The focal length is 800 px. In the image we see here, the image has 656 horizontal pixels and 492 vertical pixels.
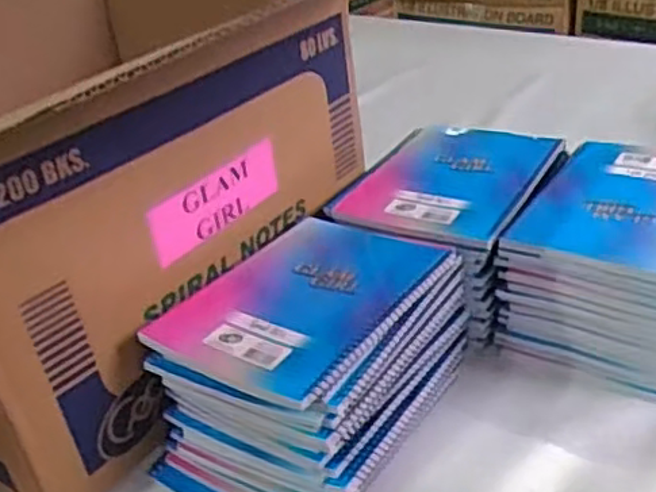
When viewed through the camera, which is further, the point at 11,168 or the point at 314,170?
the point at 314,170

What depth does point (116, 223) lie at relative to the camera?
22.12 inches

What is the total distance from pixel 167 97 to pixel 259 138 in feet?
0.349

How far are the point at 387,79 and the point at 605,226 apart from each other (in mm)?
626

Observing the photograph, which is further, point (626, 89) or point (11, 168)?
point (626, 89)

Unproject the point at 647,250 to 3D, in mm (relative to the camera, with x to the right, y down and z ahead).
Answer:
(244, 3, 595)

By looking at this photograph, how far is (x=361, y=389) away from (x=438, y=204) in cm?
22.6

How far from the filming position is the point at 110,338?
0.578 metres

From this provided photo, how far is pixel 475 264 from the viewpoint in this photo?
649 millimetres

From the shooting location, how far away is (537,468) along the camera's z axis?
581 millimetres

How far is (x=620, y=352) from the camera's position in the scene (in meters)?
0.632

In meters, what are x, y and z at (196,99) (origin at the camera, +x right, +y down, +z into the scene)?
(-0.097, -0.109, 0.599)

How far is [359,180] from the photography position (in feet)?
2.539

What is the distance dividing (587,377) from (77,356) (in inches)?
15.84

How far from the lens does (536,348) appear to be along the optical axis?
2.231 ft

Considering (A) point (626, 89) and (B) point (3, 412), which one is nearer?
(B) point (3, 412)

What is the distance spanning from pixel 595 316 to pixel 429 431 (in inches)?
6.44

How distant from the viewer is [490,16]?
1.652 meters

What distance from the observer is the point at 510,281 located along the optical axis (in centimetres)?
65.4

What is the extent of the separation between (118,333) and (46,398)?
0.066 meters

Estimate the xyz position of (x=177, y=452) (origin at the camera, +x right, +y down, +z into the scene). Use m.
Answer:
(-0.117, 0.161, 0.622)

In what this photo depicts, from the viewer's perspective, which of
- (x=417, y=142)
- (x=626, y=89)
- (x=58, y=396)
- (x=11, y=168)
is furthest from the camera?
(x=626, y=89)

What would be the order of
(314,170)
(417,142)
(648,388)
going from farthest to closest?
(417,142) → (314,170) → (648,388)
